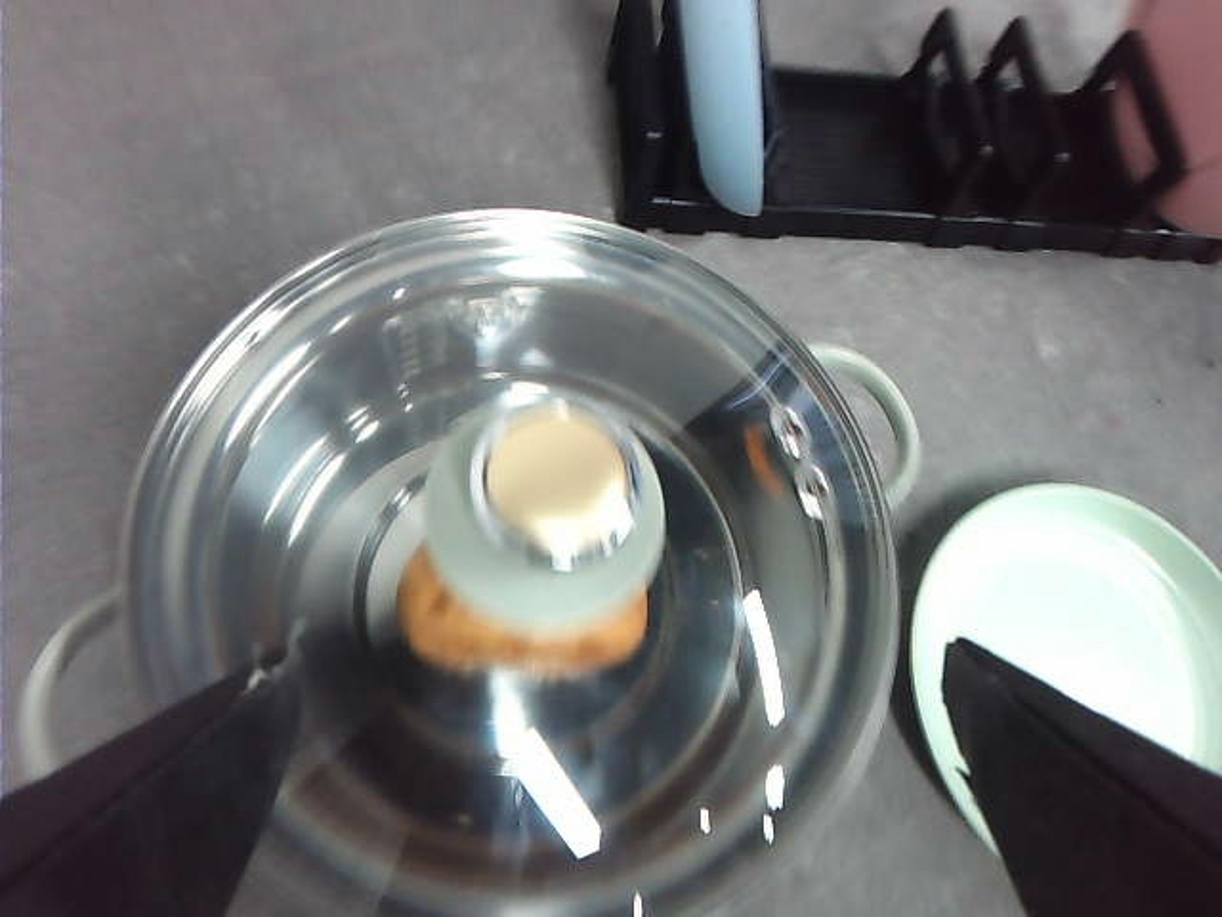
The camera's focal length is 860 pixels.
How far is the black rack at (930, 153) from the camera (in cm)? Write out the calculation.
Real span ≈ 12.2 cm
Opposite edges: (910, 239), (922, 41)
Span in the image = √((922 - 910)² + (239 - 41)²) = 198 px
Depth = focal length · real span / span in the image = 860 · 12.2 / 198 = 53.0 cm
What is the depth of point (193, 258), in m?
0.44
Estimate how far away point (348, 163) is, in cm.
48.0
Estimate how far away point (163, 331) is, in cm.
42.6
